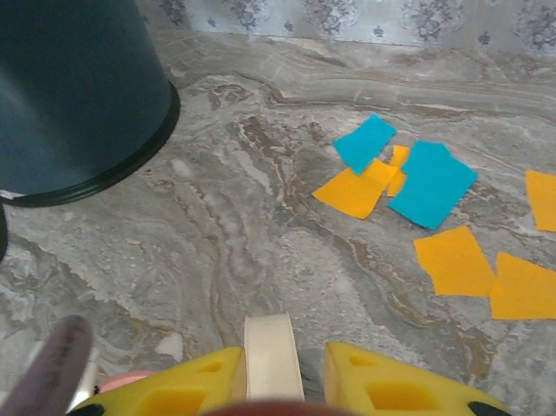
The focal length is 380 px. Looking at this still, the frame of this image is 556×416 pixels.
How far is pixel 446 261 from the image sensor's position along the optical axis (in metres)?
0.273

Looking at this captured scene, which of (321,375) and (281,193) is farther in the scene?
(281,193)

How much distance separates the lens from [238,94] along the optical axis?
0.443 metres

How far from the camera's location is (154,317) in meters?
0.279

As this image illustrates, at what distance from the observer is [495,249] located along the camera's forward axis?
27.4 cm

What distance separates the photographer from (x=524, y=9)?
385mm

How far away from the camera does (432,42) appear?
17.44 inches

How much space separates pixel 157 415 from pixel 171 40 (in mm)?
573

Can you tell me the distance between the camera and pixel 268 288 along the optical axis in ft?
0.921

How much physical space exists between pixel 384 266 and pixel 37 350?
262mm

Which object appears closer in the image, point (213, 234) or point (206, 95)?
point (213, 234)

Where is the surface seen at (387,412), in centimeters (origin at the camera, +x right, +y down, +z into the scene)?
(1.7, 3.2, 5.9)

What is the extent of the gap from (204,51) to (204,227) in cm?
30.0

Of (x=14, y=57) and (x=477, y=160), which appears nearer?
(x=14, y=57)

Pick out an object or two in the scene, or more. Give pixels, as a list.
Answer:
- white handle (270,340)

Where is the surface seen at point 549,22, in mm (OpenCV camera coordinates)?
(274, -187, 385)

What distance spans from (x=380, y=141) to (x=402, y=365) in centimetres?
30.7

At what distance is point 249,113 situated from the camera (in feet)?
1.368
